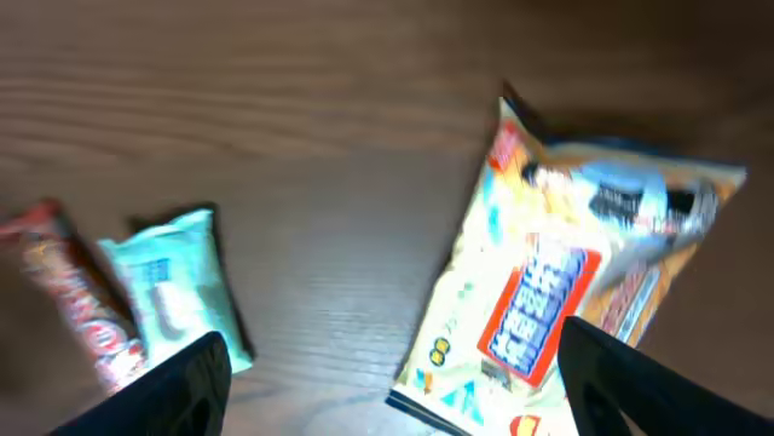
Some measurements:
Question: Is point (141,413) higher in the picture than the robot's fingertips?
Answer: No.

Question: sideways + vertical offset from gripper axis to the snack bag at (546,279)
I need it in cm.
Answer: Shift 9.4 cm to the right and 5.7 cm down.

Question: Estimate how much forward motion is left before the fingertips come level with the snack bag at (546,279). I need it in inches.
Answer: Looks like 4.8 in.

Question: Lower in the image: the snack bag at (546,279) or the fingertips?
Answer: The fingertips are lower in the image.

